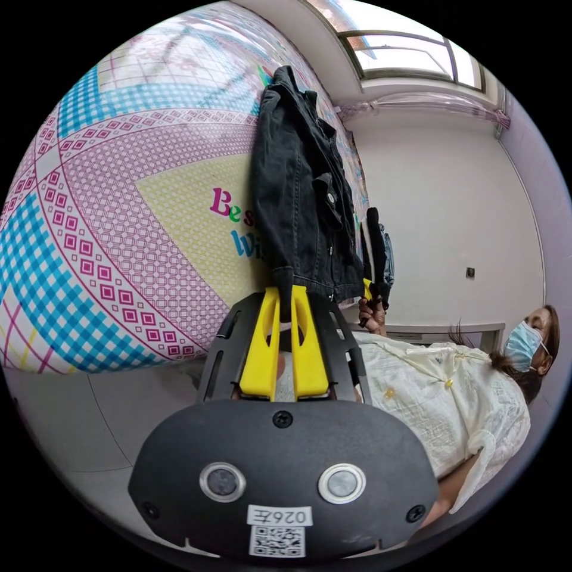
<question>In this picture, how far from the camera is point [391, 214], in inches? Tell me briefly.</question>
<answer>Maybe 52.1 in.</answer>
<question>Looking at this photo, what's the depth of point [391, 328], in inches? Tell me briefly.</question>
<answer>46.6 in or so.</answer>
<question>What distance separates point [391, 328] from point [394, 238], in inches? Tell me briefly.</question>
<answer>About 32.0 in apart.</answer>
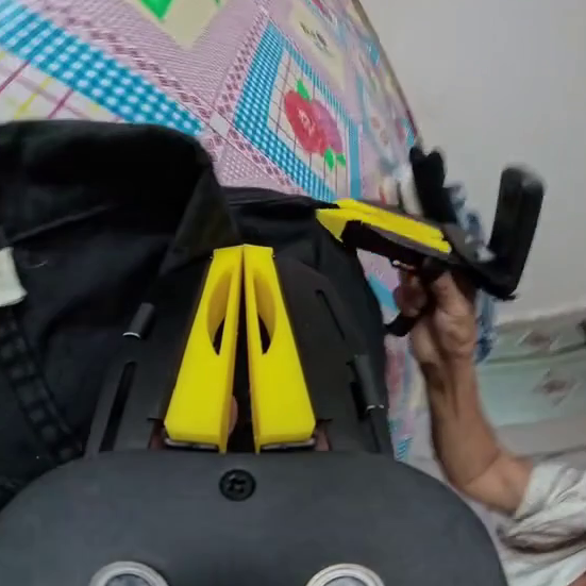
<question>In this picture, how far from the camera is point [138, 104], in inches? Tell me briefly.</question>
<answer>Maybe 5.6 in.</answer>
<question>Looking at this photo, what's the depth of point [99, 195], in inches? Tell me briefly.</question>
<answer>4.4 in or so.</answer>
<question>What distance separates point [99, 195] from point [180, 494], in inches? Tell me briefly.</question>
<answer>About 4.9 in apart.</answer>
